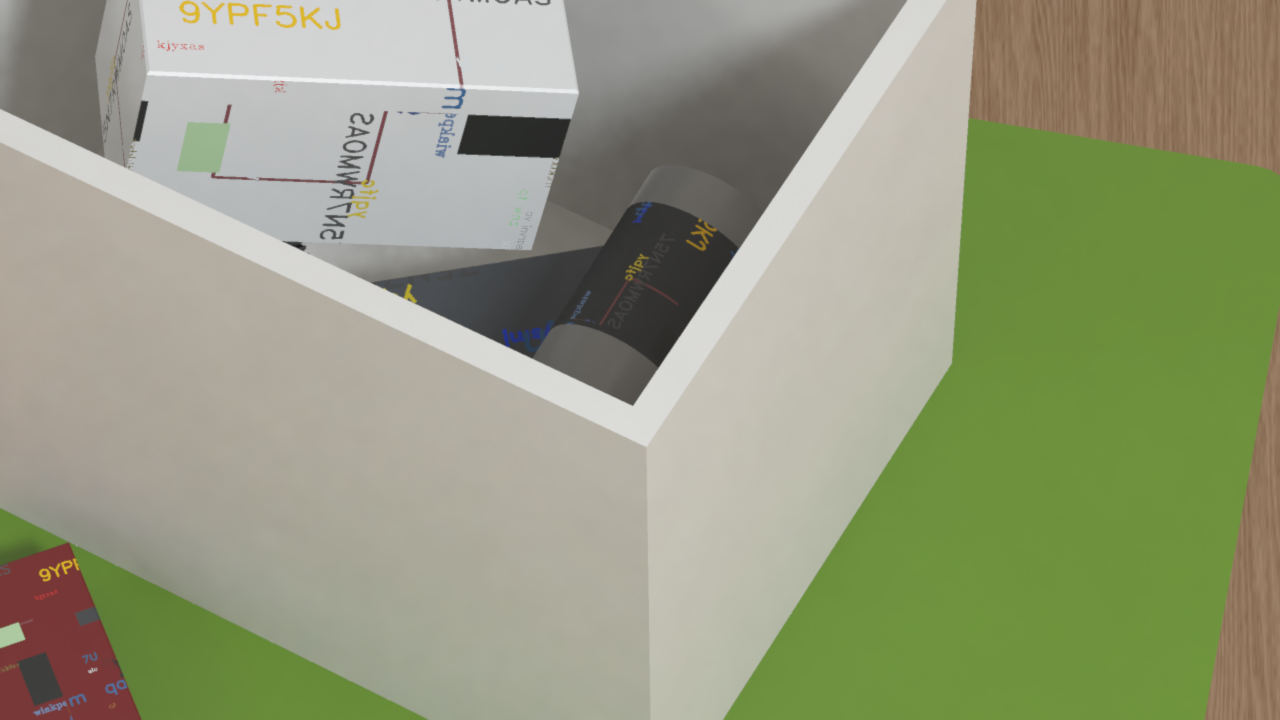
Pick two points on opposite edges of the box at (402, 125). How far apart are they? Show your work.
Physical size ~ 14.5 cm
Endpoints: (102, 125), (569, 125)
Apparent size = 569 - 102 = 467 px
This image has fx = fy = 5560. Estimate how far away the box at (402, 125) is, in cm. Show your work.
Depth = focal length * physical size / apparent size = 5560 * 14.5 / 467 = 172.6 cm
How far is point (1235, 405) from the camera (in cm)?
181.8
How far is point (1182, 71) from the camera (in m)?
3.02
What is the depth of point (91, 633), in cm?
173.9
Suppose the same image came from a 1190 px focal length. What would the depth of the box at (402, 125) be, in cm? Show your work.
Depth = focal length * physical size / apparent size = 1190 * 14.5 / 467 = 36.9 cm
